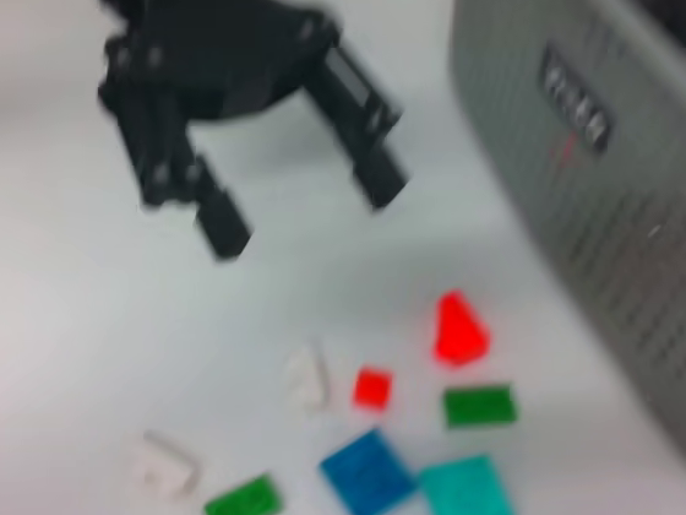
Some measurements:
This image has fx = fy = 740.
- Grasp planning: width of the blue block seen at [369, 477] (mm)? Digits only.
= 29
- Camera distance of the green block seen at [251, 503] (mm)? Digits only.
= 311
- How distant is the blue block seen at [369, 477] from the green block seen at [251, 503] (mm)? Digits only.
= 50
